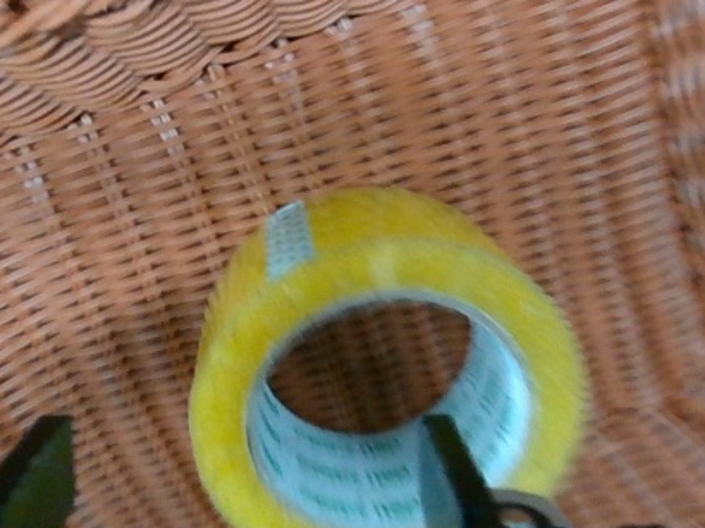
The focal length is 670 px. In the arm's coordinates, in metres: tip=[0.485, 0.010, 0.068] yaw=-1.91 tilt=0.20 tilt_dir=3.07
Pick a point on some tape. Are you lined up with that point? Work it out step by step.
Tape: at (250, 454)
Spot straight below the gripper: (247, 411)
Gap right in the image ≈ 0.000 m
Gap up in the image ≈ -0.015 m
Image right, in the arm's axes = (cos(yaw), sin(yaw)) = (cos(-1.91), sin(-1.91)) = (-0.333, -0.943)
Image up, in the arm's axes = (-sin(yaw), cos(yaw)) = (0.943, -0.333)
Move = gap right * image right + gap up * image up = 0.000 * (-0.333, -0.943) + (-0.015) * (0.943, -0.333) = (-0.014, 0.005) m
Goal = tip + move = (0.485, 0.010) + (-0.014, 0.005) = (0.471, 0.015) m
Length of the move = sqrt((-0.014)^2 + 0.005^2) = 0.015 m
Lined up (within 0.02 m)? 0.015 < 0.02, so yes
